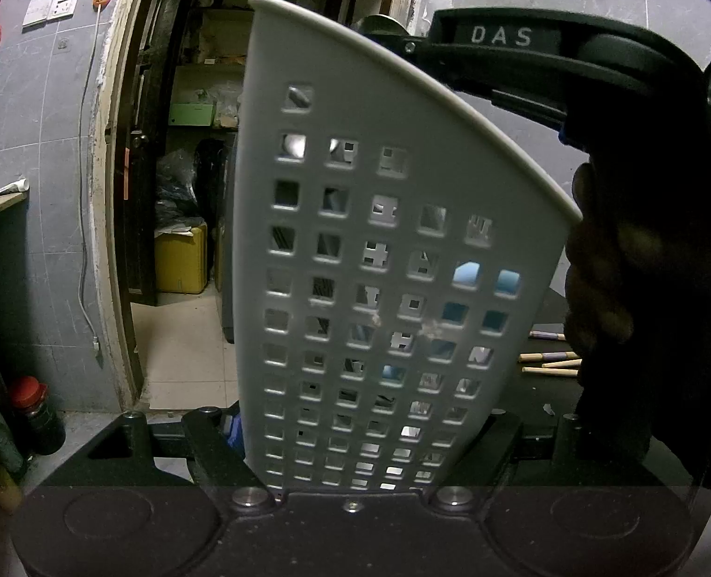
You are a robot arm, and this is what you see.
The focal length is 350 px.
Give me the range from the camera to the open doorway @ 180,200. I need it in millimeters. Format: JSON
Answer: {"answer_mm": 1576}
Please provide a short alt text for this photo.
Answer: A gripper holds a light grey basket with square holes in front of an open doorway to a cluttered room.
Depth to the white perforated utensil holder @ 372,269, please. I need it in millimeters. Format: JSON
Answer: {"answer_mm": 76}
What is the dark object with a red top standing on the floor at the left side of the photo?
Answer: A jar or bottle
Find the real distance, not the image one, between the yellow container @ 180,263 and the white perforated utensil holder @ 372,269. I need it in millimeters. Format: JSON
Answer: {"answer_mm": 1813}
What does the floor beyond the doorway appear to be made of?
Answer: Light-coloured tiles
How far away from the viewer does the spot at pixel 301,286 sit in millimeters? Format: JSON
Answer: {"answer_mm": 79}
